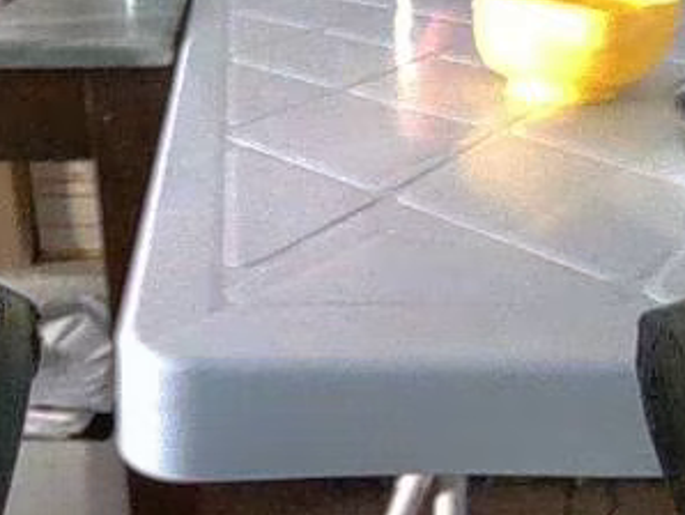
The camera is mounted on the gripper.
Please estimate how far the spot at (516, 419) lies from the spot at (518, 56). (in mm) 270 millimeters.
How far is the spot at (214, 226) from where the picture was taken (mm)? 344 millimeters.
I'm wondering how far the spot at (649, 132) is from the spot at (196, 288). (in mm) 266 millimeters.
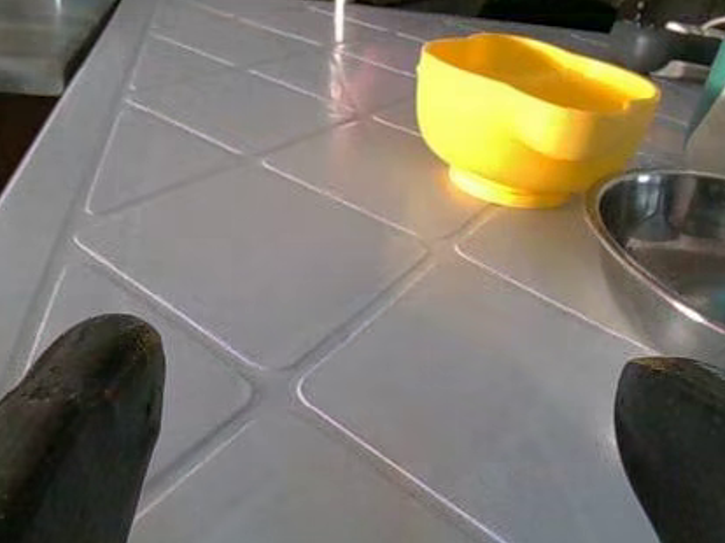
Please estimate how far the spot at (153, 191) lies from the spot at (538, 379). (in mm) 170 millimeters.
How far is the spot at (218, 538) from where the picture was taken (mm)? 144 millimeters.
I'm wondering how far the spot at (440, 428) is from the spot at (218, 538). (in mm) 68 millimeters.
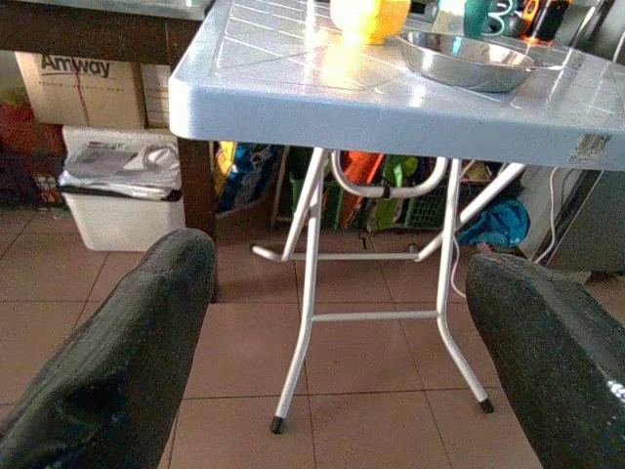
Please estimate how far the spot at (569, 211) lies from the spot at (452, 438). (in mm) 741 millimeters.
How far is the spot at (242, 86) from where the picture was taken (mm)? 301 millimeters.
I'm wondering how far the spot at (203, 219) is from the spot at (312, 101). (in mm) 653 millimeters.
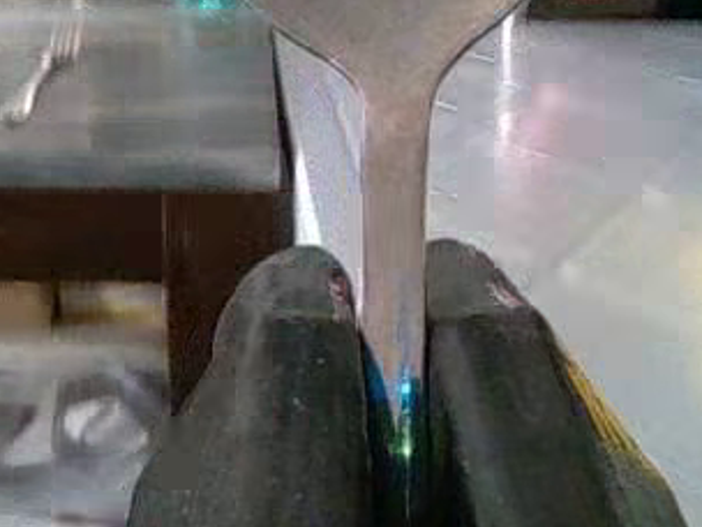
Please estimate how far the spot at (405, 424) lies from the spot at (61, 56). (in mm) 616 millimeters.
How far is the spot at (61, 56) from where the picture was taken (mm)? 636 millimeters.
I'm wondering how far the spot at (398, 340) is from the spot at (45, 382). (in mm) 1005 millimeters.
